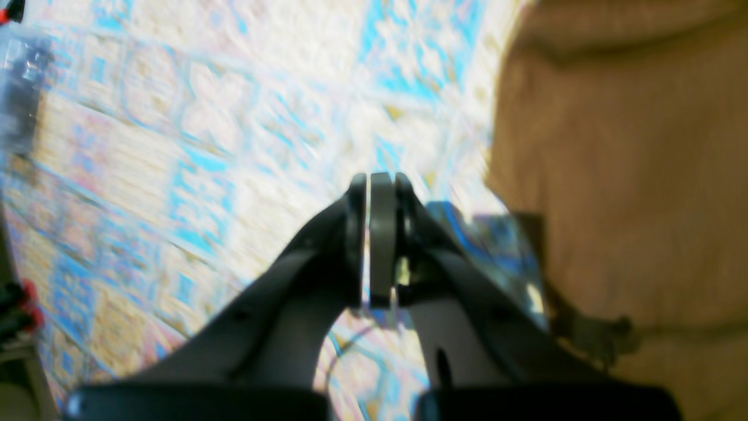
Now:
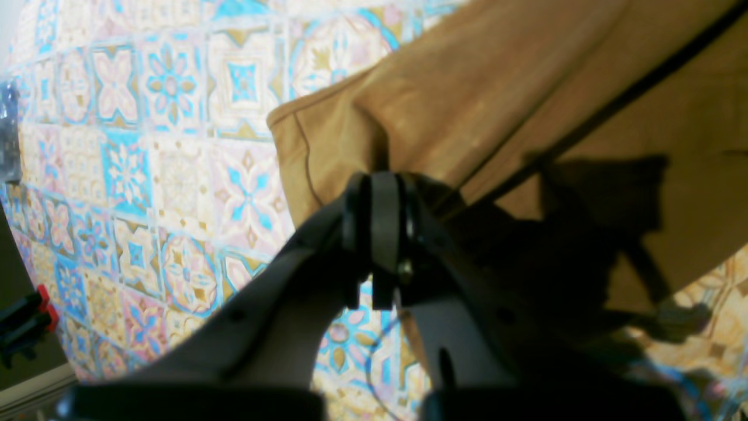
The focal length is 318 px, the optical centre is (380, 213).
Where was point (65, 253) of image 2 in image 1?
[77, 258]
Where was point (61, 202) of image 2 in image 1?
[89, 200]
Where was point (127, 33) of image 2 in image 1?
[246, 59]
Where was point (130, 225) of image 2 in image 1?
[186, 255]
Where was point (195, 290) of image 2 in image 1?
hidden
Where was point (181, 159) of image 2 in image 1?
[279, 208]
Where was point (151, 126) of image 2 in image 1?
[250, 161]
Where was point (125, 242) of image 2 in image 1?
[174, 271]
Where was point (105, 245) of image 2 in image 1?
[143, 267]
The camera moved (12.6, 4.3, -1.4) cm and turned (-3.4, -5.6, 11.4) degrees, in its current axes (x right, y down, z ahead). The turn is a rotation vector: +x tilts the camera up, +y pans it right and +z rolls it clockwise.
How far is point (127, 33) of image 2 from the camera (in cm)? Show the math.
Same point in image 1: (246, 59)
Lens distortion: small
Without the rotation = (246, 59) rotated by (3.4, 5.6, -11.4) degrees = (249, 68)
Disparity in x = 249 − 127 = 122 px
Pixels from centre = 249 − 380 = -131 px
Depth = (focal length × move right − pixels from centre × move ahead) ÷ disparity = (318 × 12.6 − (-131) × (-1.4)) ÷ 122 = (4006.8 − 183.4) ÷ 122 = 3823.4 ÷ 122 = 31.3 cm
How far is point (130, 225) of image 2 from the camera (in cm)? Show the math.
Same point in image 1: (186, 255)
Lens distortion: small
Without the rotation = (186, 255) rotated by (3.4, 5.6, -11.4) degrees = (237, 267)
Disparity in x = 237 − 130 = 107 px
Pixels from centre = 237 − 380 = -143 px
Depth = (focal length × move right − pixels from centre × move ahead) ÷ disparity = (318 × 12.6 − (-143) × (-1.4)) ÷ 107 = (4006.8 − 200.2) ÷ 107 = 3806.6 ÷ 107 = 35.6 cm
